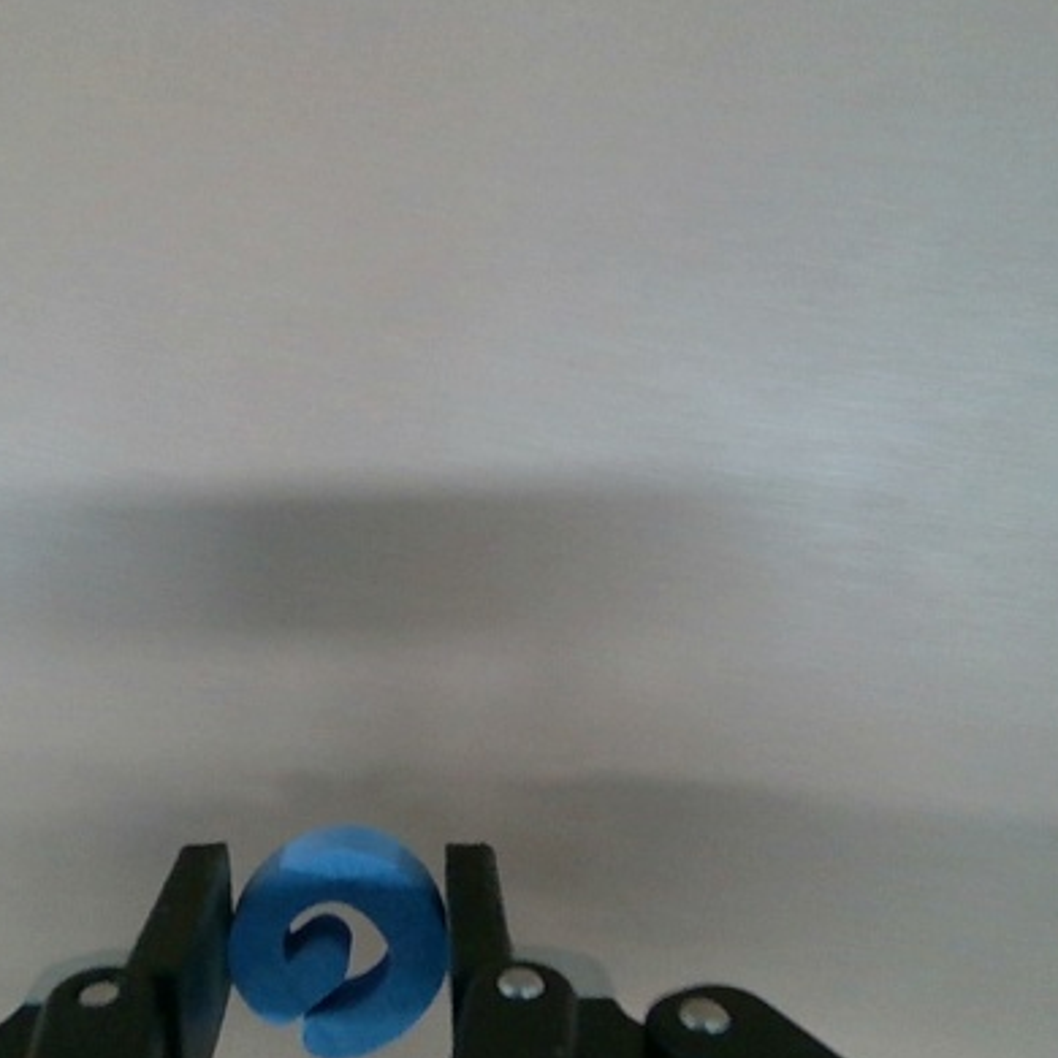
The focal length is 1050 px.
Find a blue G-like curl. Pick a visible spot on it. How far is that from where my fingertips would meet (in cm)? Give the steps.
Where the fingertips would meet: pixel (335, 896), depth: about 16.4 cm
Blue G-like curl: pixel (286, 969), depth: about 14.1 cm
Forward = object depth - fingertip depth = 14.1 - 16.4 = -2.3 cm
Right of the fingertips: about -0.5 cm
Down from the fingertips: about 0.2 cm
Straight-line distance = sqrt(forward^2 + right^2 + down^2) = sqrt((-2.3)^2 + (-0.5)^2 + 0.2^2) = 2.4 cm
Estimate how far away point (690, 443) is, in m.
0.194
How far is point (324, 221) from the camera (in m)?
0.205
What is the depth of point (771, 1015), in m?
0.109
